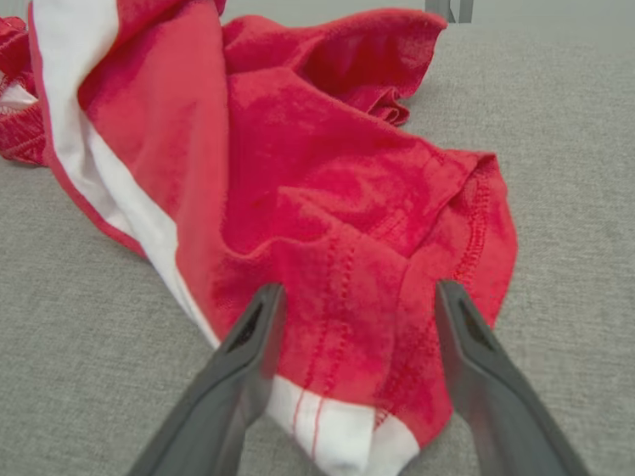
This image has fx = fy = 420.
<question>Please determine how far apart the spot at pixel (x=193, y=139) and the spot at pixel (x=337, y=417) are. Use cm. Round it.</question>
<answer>9 centimeters</answer>
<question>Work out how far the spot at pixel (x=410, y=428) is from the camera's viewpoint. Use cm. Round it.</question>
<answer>10 centimeters</answer>
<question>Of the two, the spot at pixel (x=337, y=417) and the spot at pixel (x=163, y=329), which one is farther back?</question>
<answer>the spot at pixel (x=163, y=329)</answer>
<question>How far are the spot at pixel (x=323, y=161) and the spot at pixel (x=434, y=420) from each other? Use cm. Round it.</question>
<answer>10 centimeters</answer>
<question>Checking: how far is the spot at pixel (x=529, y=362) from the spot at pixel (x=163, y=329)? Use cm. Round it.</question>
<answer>11 centimeters</answer>
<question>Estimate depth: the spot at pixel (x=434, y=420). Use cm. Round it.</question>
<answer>10 centimeters</answer>
